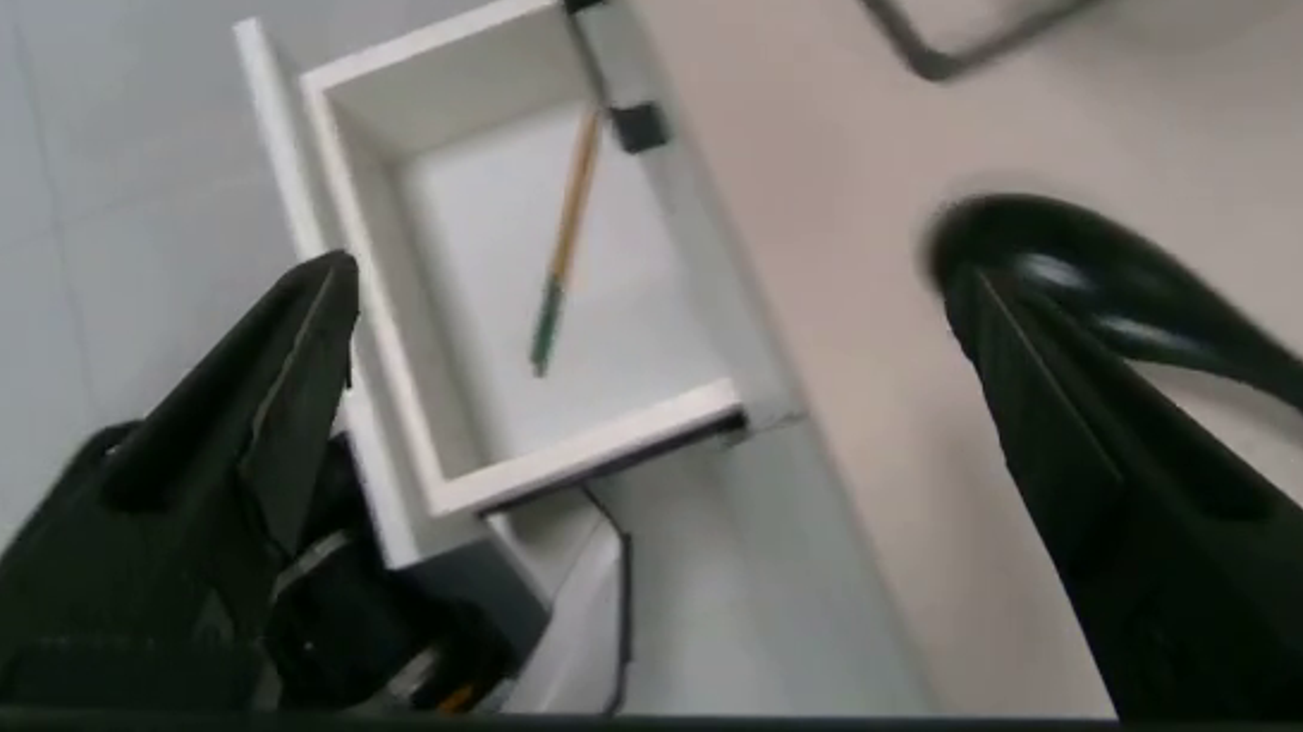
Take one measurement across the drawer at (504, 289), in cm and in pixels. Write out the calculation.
Real size ≈ 32.1 cm
Opposite edges: (424, 30), (563, 481)
Size in the image = √((563 - 424)² + (481 - 30)²) = 472 px
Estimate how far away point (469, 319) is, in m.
0.647
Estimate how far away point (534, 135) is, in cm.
66.4
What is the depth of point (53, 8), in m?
1.218
